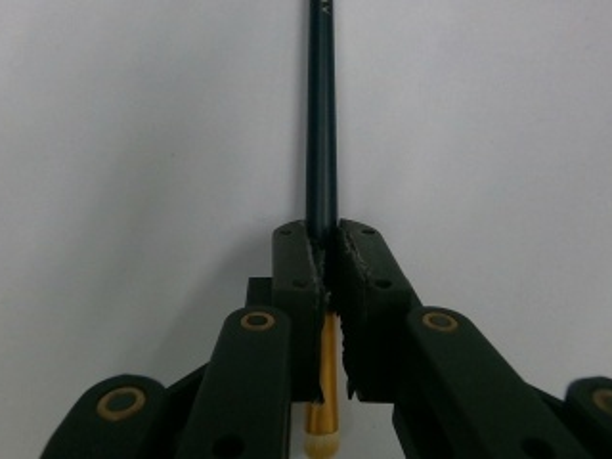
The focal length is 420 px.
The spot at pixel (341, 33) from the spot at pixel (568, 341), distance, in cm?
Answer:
They're about 10.7 centimetres apart.
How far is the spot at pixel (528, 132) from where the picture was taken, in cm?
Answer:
Roughly 11.8 centimetres.
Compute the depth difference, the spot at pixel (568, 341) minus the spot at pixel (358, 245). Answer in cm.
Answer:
It's 3.3 centimetres farther away.
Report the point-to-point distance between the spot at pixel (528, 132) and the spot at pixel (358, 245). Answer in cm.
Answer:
Around 6.7 centimetres.
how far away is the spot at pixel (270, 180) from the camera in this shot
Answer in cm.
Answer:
Roughly 11.4 centimetres from the viewpoint.
